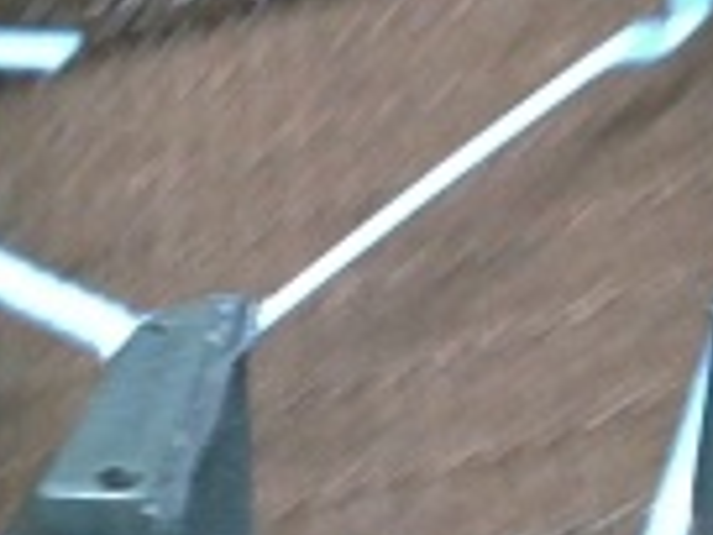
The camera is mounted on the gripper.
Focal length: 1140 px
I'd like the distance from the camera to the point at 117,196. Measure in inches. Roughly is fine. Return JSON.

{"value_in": 13}

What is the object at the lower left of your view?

It is a grey, block-like piece with a small dark hole in it, possibly part of a gripper.

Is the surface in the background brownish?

Yes, it's brownish.

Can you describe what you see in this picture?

A blurry view shows a grey block-like piece and thin, pale bluish-white bars in front of a streaky brown surface.

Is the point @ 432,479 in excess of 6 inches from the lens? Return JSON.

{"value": true}

